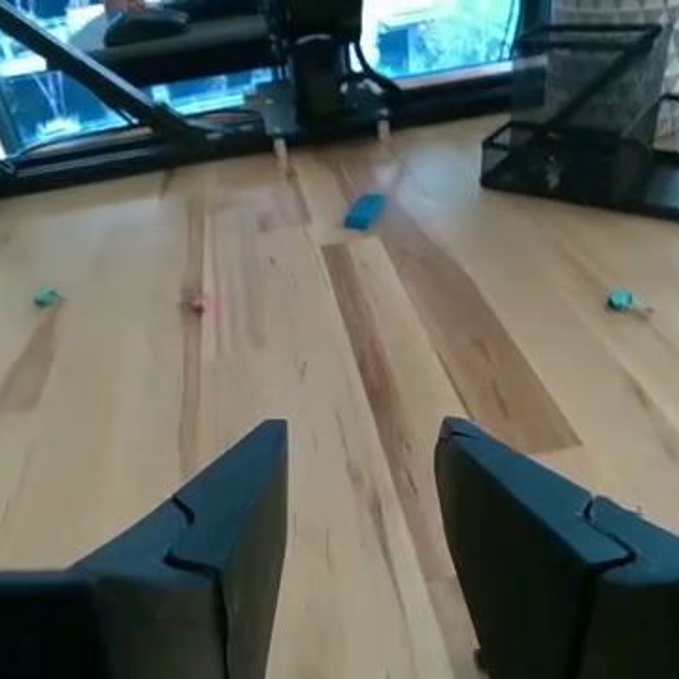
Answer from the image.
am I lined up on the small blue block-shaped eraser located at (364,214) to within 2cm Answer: No
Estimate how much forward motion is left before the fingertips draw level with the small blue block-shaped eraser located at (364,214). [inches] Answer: 15.1
